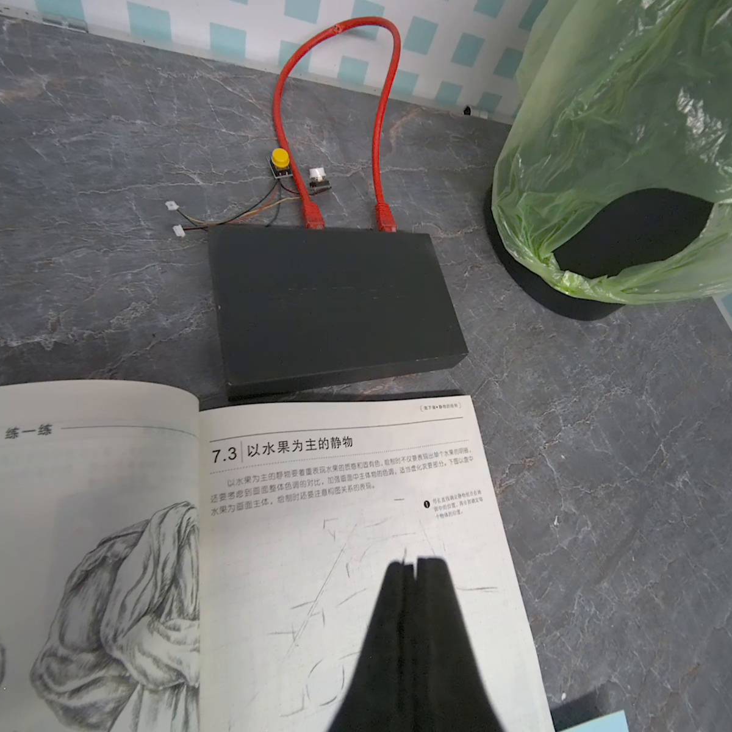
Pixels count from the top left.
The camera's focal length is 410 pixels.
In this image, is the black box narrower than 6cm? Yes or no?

no

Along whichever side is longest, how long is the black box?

~15.9cm

